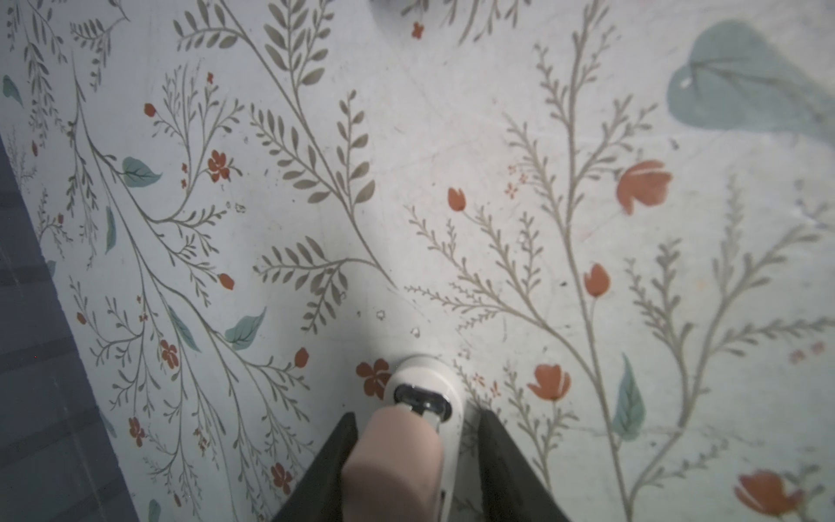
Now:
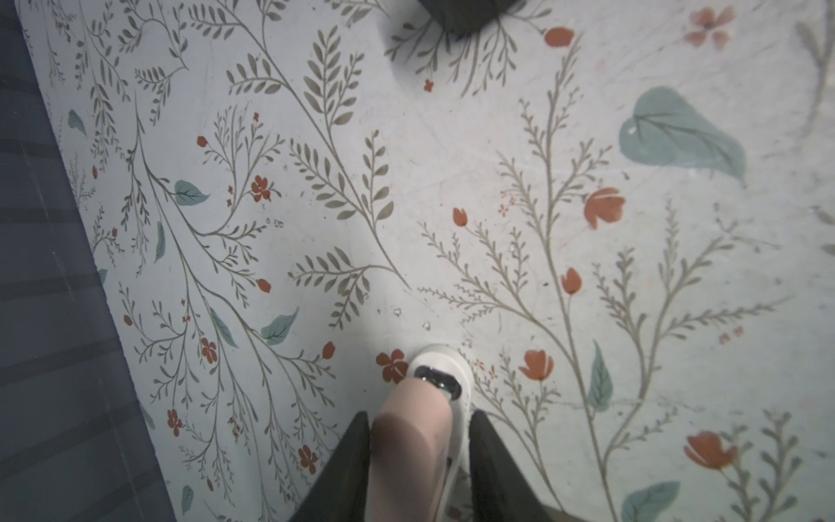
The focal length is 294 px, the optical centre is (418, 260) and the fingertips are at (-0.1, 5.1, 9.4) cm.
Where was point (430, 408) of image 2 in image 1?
[414, 446]
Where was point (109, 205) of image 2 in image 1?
[52, 188]
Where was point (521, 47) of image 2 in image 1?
out of view
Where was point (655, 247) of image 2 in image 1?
[709, 238]
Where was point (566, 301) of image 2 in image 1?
[589, 306]
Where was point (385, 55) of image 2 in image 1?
out of view
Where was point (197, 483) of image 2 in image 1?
[163, 497]
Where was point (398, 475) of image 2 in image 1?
out of view
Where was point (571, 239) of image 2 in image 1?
[598, 227]
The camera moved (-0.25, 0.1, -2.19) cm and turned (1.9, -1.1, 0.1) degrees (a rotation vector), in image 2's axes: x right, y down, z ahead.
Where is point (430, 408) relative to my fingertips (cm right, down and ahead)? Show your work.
Same point in image 1: (414, 446)
Lens distortion: small
With the camera's turn undone = (414, 446) rotated by (-1.9, 1.1, -0.1) degrees = (420, 460)
Parallax in y = 460 - 408 = 52 px
Pixels from centre = 460 - 260 = 200 px
Depth = (focal length · move down - pixels from centre · move ahead) / parallax = (294 · 0.1 - 200 · (-2.19)) / 52 = (29.4 - (-438)) / 52 = 467.4 / 52 = 9.0 cm
Right of the camera ≈ 0.4 cm
Down from the camera ≈ 4.2 cm
Offset = (right, down, depth) - fingertips = (0.4, 4.2, 9.0) - (-0.1, 5.1, 9.4) = (0.5, -0.9, -0.4) cm
Would the fingertips close on that exact spot? yes
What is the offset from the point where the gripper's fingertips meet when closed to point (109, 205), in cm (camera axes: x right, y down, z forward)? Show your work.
Same point in image 1: (52, 188)
Lens distortion: small
With the camera's turn undone = (52, 188) rotated by (-1.9, 1.1, -0.1) degrees = (69, 200)
Parallax in x = 69 - 109 = -40 px
Pixels from centre = 69 - 418 = -349 px
Depth = (focal length · move right - pixels from centre · move ahead) / parallax = (294 · (-0.25) - (-349) · (-2.19)) / (-40) = (-73.5 - 764.31) / (-40) = -837.81 / (-40) = 20.9 cm
Right of the camera ≈ -22.1 cm
Down from the camera ≈ -3.7 cm
Offset = (right, down, depth) - fingertips = (-22.1, -3.7, 20.9) - (-0.1, 5.1, 9.4) = (-22.0, -8.8, 11.5) cm
Would the fingertips close on that exact spot? no
